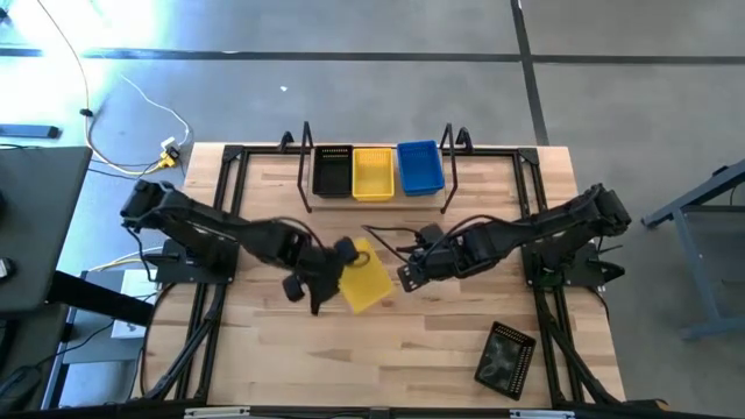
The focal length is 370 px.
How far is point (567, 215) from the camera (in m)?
0.63
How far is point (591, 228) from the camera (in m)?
0.65
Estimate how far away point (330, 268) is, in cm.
69.3
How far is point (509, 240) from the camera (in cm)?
63.3
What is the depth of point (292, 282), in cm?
83.2
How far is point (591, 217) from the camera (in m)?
0.62
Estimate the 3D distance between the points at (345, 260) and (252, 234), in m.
0.22
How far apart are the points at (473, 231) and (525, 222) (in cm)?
9.1
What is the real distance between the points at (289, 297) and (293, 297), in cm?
1.0
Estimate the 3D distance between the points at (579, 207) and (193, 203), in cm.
66.9
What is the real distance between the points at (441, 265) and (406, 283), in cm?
11.9
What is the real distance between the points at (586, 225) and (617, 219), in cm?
7.6
